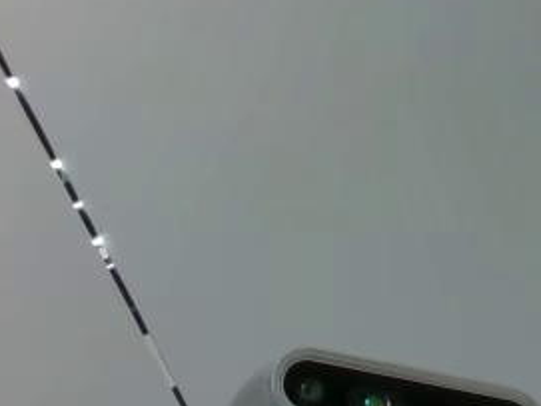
Range to the surface at (436, 121) in cm? Say it as you would aloud.
eighty-six centimetres
Camera-to-surface at (474, 79) range in cm? Say it as you would aloud.
eighty-seven centimetres
what depth is the surface at (470, 103) at
In cm, please. Say it as you would aloud.
eighty-six centimetres
Are the camera and the surface at (314, 227) less than 36 centimetres apart? Reply YES or NO.
NO
